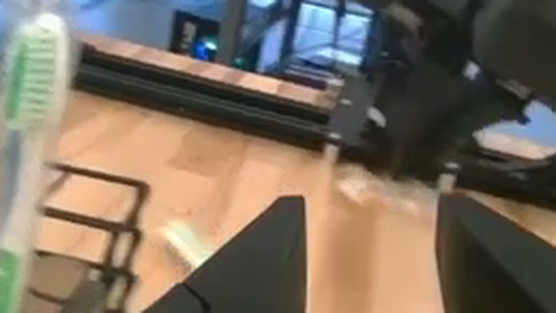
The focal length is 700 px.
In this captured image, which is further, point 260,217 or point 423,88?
point 423,88

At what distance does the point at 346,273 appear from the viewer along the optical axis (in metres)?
0.47

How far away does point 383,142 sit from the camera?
25.17 inches

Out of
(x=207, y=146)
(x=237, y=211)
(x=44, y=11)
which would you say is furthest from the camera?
(x=207, y=146)

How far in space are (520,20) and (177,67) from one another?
52.8 cm

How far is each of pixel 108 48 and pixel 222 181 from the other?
29.0 centimetres

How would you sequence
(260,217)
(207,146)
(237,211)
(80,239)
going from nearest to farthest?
1. (260,217)
2. (80,239)
3. (237,211)
4. (207,146)

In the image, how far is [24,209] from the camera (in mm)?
193

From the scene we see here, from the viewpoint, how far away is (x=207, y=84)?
0.70 meters

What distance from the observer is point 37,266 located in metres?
0.26

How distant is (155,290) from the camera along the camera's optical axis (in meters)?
0.41

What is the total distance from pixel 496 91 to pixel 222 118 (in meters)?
0.35

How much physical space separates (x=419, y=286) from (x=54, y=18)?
13.66 inches

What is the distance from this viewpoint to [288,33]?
2.81 m

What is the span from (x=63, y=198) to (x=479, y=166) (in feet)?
1.18

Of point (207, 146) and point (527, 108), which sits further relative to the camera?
point (207, 146)

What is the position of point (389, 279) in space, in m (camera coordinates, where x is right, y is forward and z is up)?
(0.075, 0.468, -0.081)

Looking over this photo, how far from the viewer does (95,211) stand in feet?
1.57

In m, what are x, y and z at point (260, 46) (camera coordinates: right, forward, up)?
(-0.062, 2.658, 0.427)

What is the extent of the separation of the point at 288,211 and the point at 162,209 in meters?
0.41

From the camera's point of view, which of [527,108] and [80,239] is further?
[80,239]

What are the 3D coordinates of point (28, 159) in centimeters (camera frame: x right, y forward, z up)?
(-6.5, 18.8, 0.0)

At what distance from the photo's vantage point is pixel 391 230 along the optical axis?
533 mm
